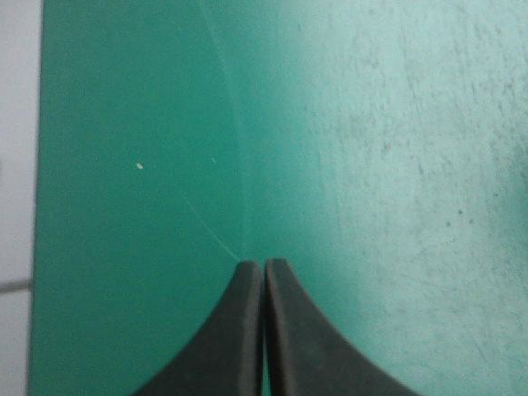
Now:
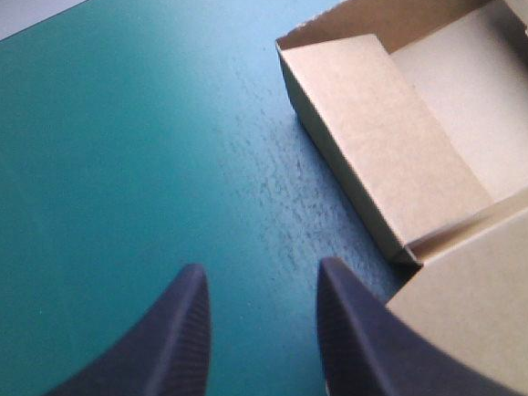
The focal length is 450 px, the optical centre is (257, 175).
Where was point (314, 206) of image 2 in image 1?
out of view
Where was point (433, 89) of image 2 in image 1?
out of view
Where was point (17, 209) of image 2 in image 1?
[200, 38]
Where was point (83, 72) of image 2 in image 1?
out of view
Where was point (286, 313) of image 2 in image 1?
[505, 233]
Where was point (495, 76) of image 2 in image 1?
out of view
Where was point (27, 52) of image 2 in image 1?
out of view
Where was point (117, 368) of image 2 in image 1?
on the gripper
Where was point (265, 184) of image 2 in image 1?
[511, 84]
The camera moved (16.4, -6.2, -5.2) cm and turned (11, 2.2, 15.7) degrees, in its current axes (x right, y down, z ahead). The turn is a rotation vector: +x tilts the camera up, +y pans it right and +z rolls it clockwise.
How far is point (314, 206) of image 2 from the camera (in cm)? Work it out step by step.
Same point in image 1: out of view, so can't triangulate
Depth by eye ~ 42.3 cm
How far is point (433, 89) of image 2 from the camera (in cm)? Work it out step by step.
Same point in image 1: out of view, so can't triangulate
Depth by eye ~ 43.6 cm
